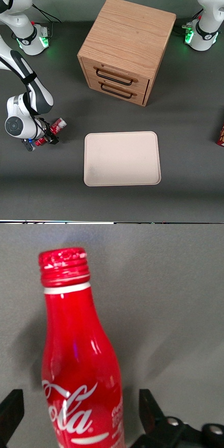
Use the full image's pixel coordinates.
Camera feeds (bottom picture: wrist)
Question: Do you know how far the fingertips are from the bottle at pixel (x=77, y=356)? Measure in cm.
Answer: ~6.0 cm

